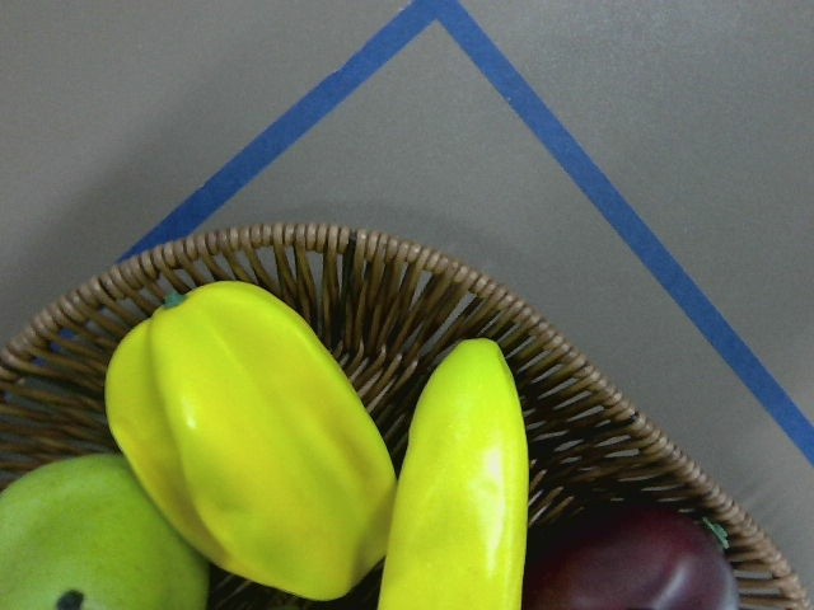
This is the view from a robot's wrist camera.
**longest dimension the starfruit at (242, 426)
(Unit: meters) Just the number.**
0.093

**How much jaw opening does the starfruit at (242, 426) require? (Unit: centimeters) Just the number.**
6.0

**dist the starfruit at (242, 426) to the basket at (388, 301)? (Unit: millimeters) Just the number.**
67

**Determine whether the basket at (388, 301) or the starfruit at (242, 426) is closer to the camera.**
starfruit

